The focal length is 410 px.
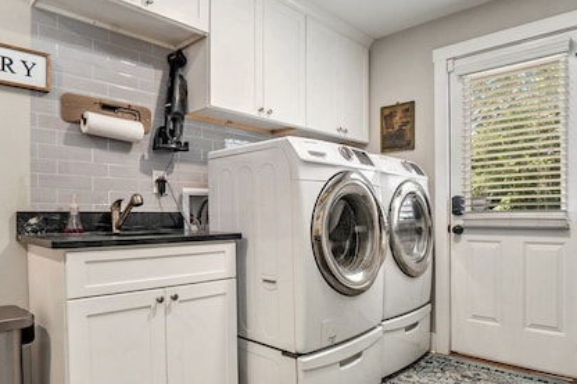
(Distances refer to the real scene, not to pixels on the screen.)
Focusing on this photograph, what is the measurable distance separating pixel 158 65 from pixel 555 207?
8.63ft

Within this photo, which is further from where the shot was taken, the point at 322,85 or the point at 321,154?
the point at 322,85

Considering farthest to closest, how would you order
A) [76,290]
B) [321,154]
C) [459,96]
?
[459,96] > [321,154] > [76,290]

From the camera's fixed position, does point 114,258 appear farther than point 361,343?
No

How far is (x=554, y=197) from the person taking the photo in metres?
2.52

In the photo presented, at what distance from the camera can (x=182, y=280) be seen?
1.91m

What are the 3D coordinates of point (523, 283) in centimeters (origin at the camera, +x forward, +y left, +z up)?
(261, -157, -61)

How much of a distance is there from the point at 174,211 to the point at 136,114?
1.99ft

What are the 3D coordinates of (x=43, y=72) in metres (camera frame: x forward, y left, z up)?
(2.15, 1.21, 0.59)

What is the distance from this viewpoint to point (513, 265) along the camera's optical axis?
2.65 meters

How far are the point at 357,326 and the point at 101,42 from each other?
2.09 m

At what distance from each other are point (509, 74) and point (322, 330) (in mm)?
2136

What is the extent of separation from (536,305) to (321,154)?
5.87 feet

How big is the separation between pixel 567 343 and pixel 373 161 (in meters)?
1.67

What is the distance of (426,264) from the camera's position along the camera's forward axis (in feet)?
9.27

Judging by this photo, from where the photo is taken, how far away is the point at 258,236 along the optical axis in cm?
216

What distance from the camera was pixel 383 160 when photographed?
8.65 ft

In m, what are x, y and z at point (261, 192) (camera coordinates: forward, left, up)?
(2.14, 0.14, 0.00)

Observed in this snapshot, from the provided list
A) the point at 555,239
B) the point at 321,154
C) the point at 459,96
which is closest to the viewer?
the point at 321,154

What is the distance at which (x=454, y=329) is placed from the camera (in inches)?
114

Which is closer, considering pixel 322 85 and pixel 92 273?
pixel 92 273

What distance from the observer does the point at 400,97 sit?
3.35 meters

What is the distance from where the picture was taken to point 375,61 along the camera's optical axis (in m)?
3.56
